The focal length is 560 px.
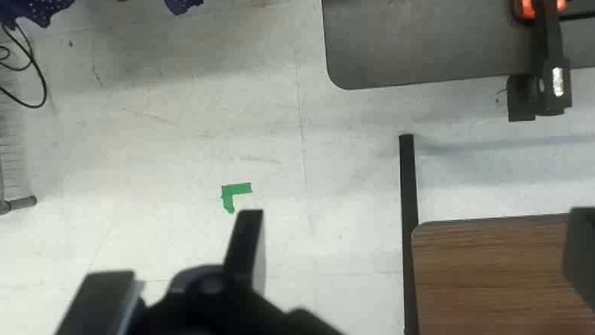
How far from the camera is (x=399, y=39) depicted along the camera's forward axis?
1.553 ft

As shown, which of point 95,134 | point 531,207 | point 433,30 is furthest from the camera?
point 95,134

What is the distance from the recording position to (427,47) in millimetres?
468

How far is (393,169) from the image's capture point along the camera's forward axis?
1.224 meters

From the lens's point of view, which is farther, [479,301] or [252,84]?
[252,84]

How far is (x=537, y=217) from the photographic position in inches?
19.21

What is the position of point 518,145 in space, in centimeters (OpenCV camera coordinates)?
(46.6, -4.6, 115.3)

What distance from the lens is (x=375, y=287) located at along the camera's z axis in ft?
4.107

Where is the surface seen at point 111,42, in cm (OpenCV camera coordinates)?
(-43.9, -29.7, 134.4)

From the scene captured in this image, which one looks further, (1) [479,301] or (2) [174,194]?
(2) [174,194]

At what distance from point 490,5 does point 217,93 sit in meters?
0.910

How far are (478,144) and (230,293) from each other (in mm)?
1138

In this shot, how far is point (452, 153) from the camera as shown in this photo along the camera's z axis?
119.0cm

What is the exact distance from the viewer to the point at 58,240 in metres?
1.404

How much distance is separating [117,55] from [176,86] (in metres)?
0.167

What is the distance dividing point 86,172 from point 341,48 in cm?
105.3

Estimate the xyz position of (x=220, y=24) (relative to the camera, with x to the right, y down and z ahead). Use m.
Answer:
(-0.174, -0.326, 1.281)

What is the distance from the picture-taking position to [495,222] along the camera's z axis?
49.0 cm

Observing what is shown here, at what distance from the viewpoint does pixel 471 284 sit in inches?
19.45

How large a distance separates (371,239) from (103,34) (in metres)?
0.794

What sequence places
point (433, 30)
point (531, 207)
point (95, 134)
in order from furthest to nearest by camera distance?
1. point (95, 134)
2. point (531, 207)
3. point (433, 30)

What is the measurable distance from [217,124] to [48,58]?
1.512 feet

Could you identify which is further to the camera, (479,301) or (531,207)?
(531,207)
